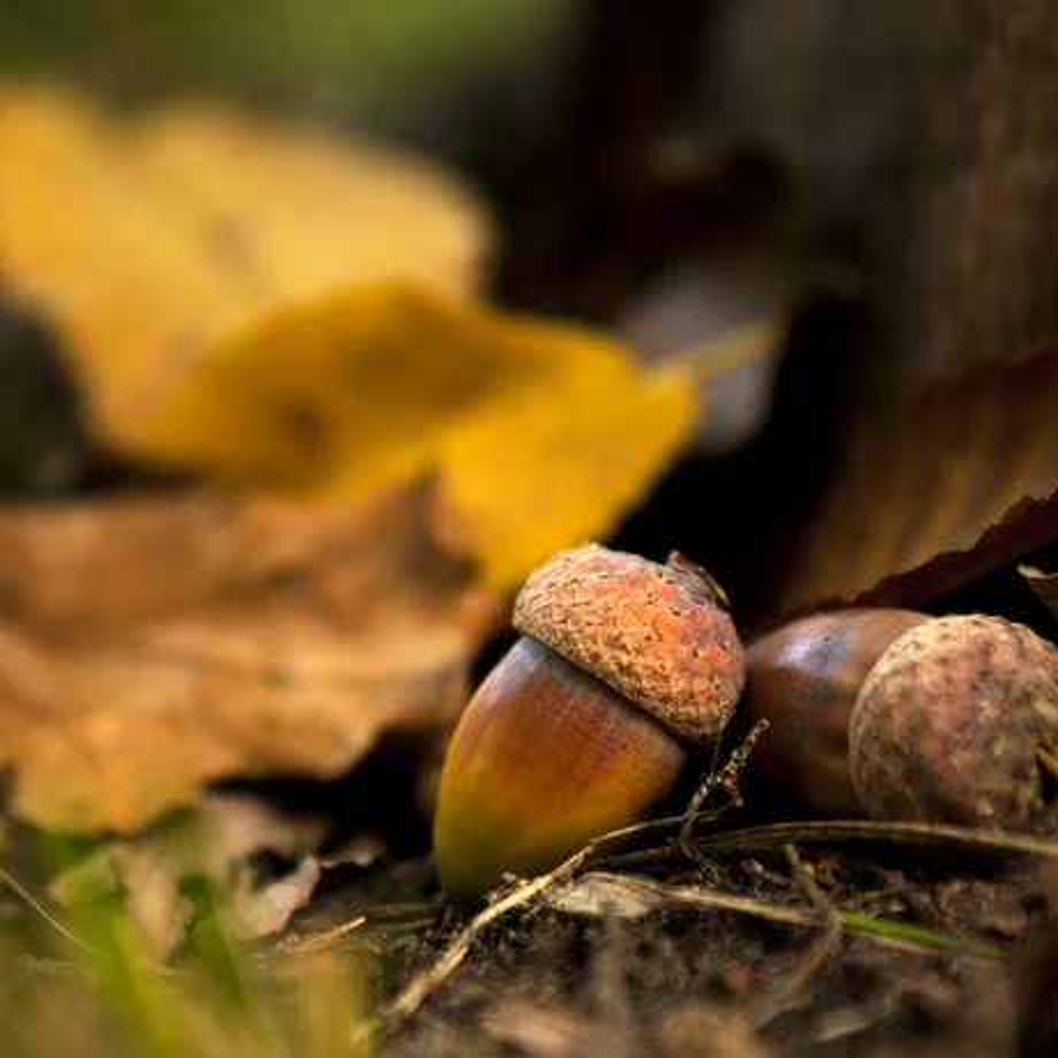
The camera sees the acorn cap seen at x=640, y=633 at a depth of 150 millimetres.
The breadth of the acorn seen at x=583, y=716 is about 14 millimetres.
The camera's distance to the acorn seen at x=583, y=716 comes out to 152 millimetres.
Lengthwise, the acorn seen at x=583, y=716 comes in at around 27 millimetres.
